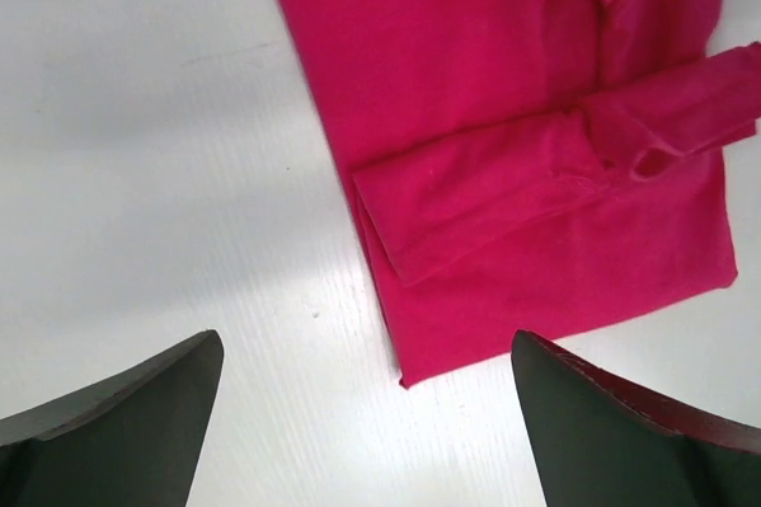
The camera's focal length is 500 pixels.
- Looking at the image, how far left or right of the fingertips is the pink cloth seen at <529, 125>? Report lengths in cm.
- 8.1 cm to the right
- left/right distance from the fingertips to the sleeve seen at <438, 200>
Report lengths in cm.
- 3.7 cm to the right
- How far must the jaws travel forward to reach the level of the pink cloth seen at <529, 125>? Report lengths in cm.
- 13.8 cm
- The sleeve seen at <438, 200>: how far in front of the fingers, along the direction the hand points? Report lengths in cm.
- 11.5 cm
